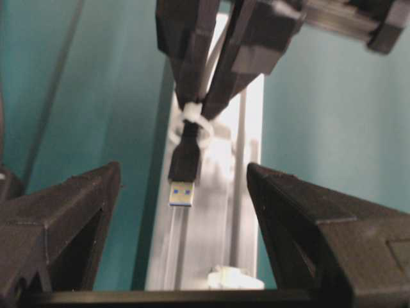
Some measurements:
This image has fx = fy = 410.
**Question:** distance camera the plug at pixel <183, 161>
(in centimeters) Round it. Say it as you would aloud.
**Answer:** twenty centimetres

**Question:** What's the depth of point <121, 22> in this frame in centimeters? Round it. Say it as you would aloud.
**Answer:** thirty-two centimetres

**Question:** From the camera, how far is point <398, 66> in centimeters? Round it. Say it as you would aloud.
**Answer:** thirty-two centimetres

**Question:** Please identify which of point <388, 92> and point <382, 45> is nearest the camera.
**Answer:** point <382, 45>

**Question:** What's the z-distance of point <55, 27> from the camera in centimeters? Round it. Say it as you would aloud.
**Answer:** thirty-one centimetres

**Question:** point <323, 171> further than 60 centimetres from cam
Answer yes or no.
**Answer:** no

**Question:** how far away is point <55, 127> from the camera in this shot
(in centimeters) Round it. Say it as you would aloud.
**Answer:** twenty-eight centimetres

